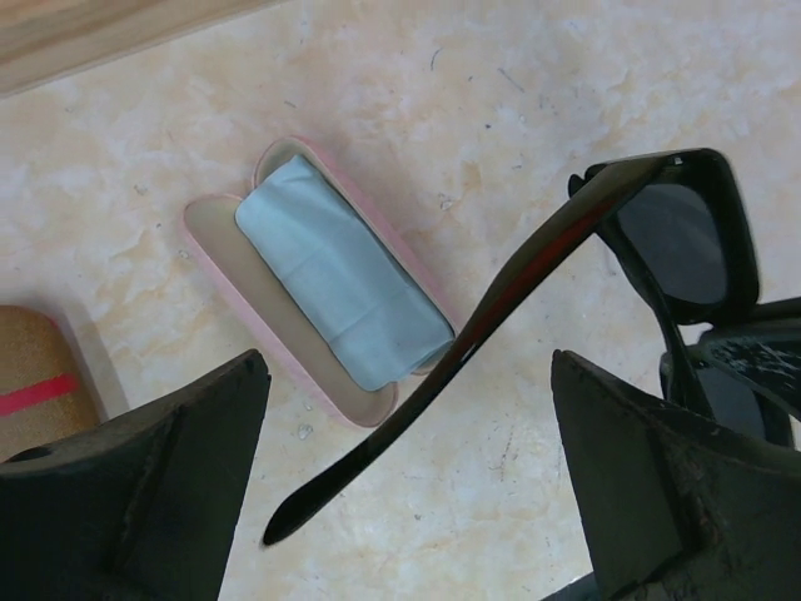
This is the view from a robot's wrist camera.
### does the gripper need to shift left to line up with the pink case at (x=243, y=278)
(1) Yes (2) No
1

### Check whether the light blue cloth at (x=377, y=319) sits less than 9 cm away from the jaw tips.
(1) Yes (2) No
2

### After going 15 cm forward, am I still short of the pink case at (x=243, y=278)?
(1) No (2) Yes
1

